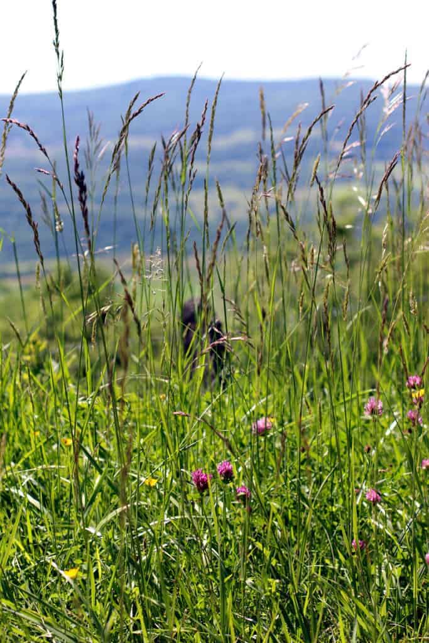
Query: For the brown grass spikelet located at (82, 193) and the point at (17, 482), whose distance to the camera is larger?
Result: The point at (17, 482) is the more distant one.
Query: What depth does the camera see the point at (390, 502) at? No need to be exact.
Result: Somewhere near 1.3 m.
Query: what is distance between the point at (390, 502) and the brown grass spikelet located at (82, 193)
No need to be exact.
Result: Close to 0.7 m.
